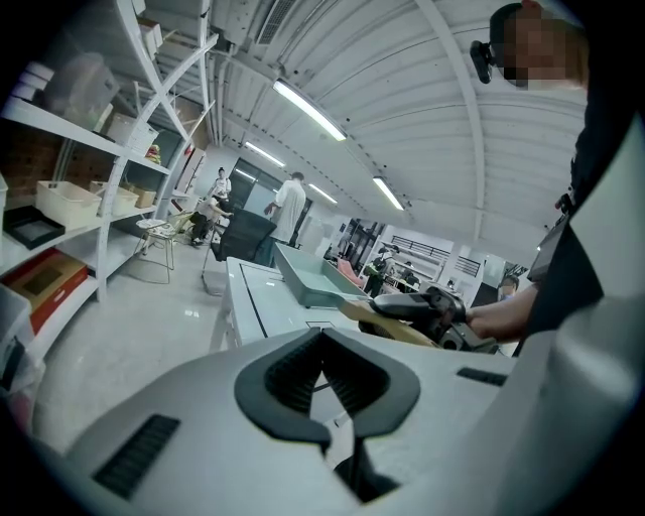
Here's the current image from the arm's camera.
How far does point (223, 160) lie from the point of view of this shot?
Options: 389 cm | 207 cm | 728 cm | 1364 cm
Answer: 389 cm
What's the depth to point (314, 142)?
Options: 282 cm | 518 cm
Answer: 282 cm
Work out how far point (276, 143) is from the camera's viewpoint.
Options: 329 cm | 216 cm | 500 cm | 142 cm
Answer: 329 cm
